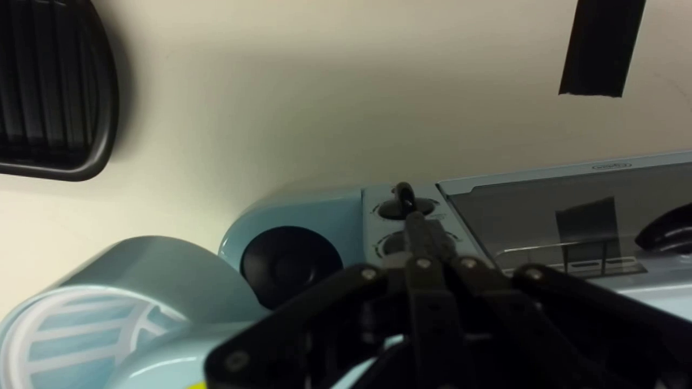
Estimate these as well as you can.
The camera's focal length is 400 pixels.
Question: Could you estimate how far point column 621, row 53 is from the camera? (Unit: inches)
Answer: 12.1

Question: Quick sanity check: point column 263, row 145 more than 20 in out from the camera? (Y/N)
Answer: N

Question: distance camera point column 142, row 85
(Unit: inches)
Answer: 13.0

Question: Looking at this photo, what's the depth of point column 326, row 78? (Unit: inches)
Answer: 12.7

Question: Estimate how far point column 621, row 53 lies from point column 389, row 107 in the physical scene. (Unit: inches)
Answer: 7.2

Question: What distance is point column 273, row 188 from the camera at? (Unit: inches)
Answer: 14.0

